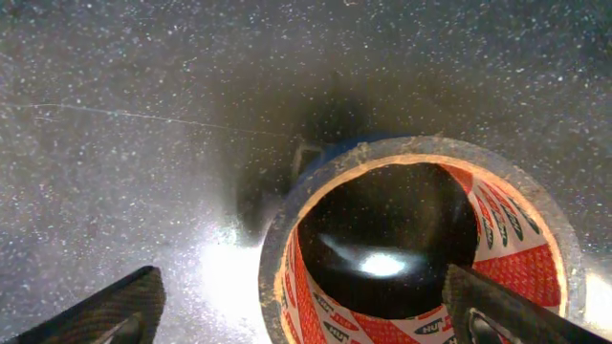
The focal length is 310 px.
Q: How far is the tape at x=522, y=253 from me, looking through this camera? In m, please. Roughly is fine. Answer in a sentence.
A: The tape at x=522, y=253 has a depth from the camera of 0.09 metres.
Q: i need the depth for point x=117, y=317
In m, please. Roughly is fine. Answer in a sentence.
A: The range from the camera to point x=117, y=317 is 0.07 metres.
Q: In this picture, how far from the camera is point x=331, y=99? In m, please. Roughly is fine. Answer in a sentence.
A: From where the picture was taken, point x=331, y=99 is about 0.13 metres away.
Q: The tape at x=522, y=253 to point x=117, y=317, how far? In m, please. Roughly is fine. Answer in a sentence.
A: The segment joining the tape at x=522, y=253 and point x=117, y=317 has a length of 0.11 metres.
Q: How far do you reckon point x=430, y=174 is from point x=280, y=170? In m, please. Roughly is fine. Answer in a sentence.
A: The straight-line distance between point x=430, y=174 and point x=280, y=170 is 0.06 metres.
